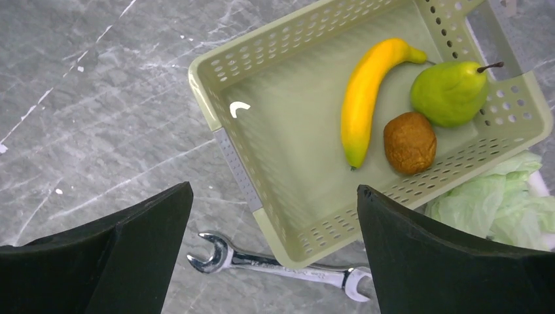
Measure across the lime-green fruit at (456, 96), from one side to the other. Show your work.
Physical span ≈ 6.8 cm
Opposite edges: (456, 61), (456, 125)
Span in pixels = 125 − 61 = 64 px
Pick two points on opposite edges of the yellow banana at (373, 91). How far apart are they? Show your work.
Physical span ≈ 13.4 cm
Opposite edges: (342, 143), (404, 41)
Span in pixels = √((404 − 342)² + (143 − 41)²) = 119 px
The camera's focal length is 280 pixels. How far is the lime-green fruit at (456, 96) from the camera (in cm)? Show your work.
Depth = focal length × physical span ÷ span in pixels = 280 × 6.8 ÷ 64 = 29.8 cm
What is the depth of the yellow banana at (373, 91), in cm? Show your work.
Depth = focal length × physical span ÷ span in pixels = 280 × 13.4 ÷ 119 = 31.5 cm
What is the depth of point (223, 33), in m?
0.335
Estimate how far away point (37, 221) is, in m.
0.320
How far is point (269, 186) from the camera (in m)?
0.332
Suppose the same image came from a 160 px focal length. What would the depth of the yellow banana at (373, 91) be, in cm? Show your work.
Depth = focal length × physical span ÷ span in pixels = 160 × 13.4 ÷ 119 = 18.0 cm
